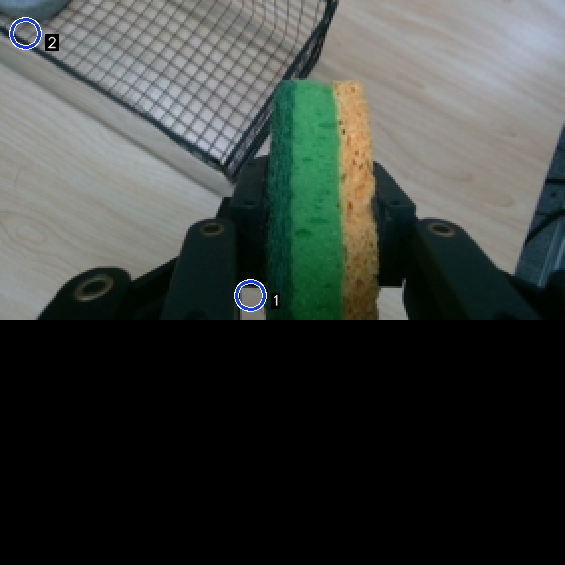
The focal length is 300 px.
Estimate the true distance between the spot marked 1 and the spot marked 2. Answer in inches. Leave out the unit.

12.0

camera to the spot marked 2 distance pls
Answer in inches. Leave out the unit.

10.6

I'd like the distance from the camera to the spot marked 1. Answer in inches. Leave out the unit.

9.2

